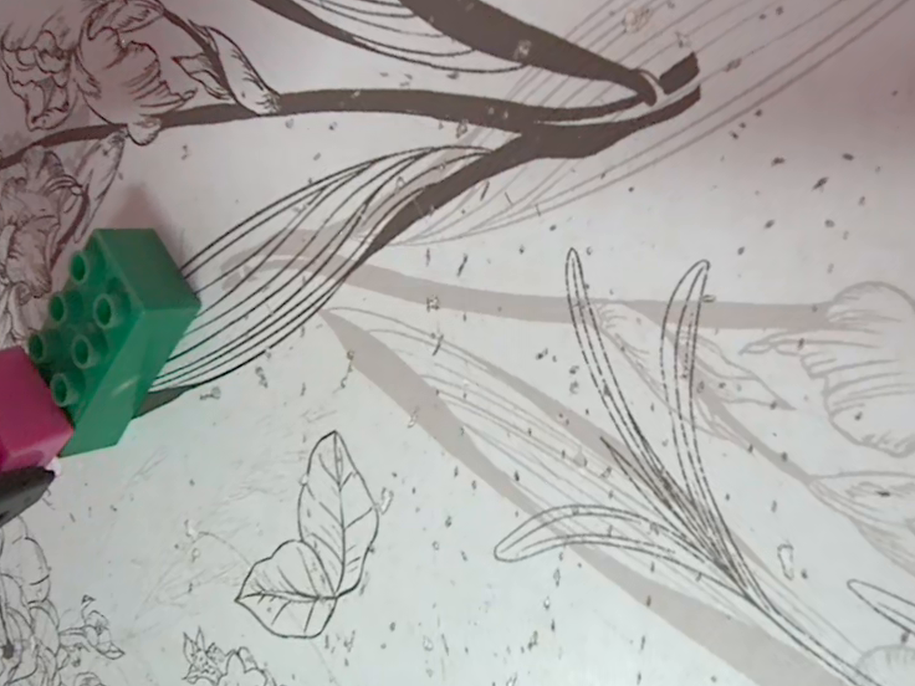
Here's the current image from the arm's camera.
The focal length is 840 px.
### how wide would u say the green brick near (126, 302) is
1.4 inches

### How far is the green brick near (126, 302) from me, looking through this camera?
9.5 inches

